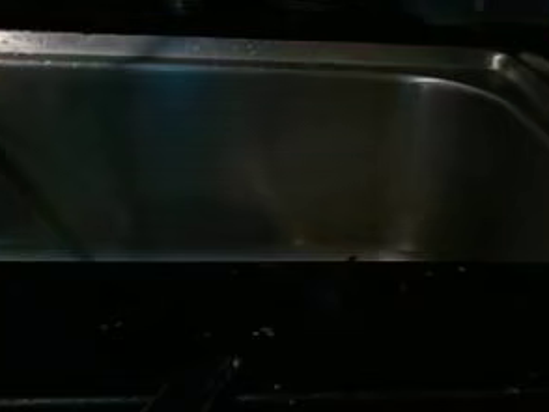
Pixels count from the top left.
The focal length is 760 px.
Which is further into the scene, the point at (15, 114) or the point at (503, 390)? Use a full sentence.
Of the point at (15, 114) and the point at (503, 390), the one farther from the camera is the point at (15, 114).

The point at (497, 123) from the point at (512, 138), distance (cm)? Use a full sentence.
The point at (497, 123) and the point at (512, 138) are 2.9 cm apart.

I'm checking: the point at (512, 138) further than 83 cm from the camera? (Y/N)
N

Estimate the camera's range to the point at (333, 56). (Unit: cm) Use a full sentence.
The range from the camera to the point at (333, 56) is 64.4 cm.

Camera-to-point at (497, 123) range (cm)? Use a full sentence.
The point at (497, 123) lies at roughly 56.7 cm from the camera.

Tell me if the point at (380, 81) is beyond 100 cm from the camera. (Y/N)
N

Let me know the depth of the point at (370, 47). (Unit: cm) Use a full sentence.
From where the picture was taken, the point at (370, 47) is about 64.8 cm away.

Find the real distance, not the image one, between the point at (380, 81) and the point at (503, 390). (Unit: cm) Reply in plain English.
Straight-line distance, the point at (380, 81) to the point at (503, 390): 46.0 cm.

